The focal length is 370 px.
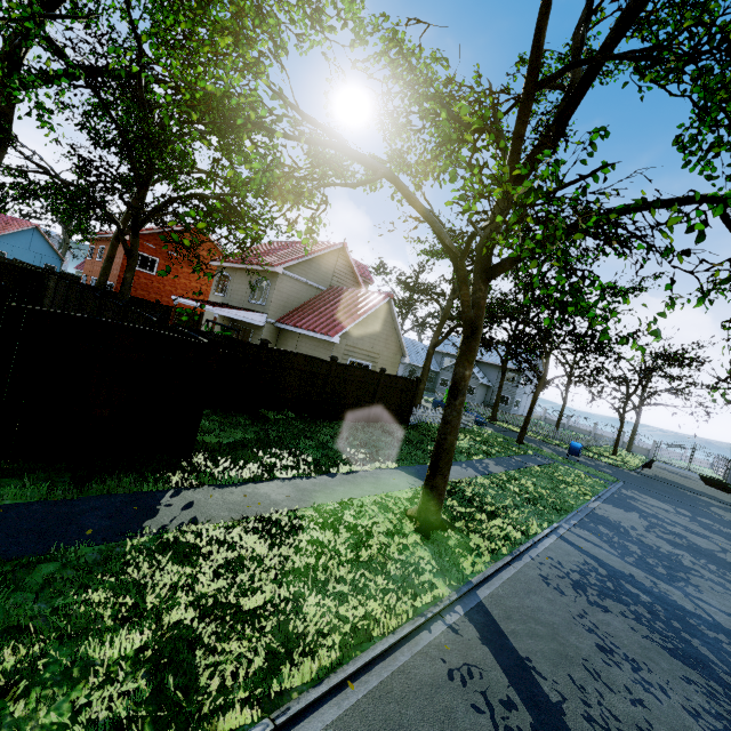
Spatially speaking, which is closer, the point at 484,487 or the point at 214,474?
the point at 214,474

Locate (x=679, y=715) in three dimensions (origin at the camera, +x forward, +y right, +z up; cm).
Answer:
(449, 385, -430)

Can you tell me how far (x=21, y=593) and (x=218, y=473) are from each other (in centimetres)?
338

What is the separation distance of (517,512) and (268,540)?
7391 millimetres

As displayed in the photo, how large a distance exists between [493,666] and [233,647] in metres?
3.11

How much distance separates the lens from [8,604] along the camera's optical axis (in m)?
3.37

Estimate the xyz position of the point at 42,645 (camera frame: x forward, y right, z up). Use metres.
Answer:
(3.08, -2.72, -2.36)

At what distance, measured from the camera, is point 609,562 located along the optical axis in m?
8.73

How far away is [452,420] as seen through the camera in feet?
24.7

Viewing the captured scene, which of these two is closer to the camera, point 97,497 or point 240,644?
point 240,644

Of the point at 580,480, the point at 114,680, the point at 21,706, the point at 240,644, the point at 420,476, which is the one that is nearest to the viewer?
the point at 21,706

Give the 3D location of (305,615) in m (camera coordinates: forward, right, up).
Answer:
(4.32, -0.71, -2.95)

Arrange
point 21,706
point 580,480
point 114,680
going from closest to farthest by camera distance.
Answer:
point 21,706 < point 114,680 < point 580,480

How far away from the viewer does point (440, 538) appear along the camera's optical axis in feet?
23.9

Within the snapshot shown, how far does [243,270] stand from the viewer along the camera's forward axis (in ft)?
79.1

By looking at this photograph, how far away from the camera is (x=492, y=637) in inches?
195

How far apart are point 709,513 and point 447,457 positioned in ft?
68.6

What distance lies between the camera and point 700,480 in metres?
36.6

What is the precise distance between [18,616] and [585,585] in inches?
343

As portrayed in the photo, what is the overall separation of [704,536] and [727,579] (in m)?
5.22

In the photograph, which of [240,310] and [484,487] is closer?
[484,487]

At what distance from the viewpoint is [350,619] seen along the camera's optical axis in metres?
4.43

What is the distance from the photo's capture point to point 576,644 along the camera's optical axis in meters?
5.30
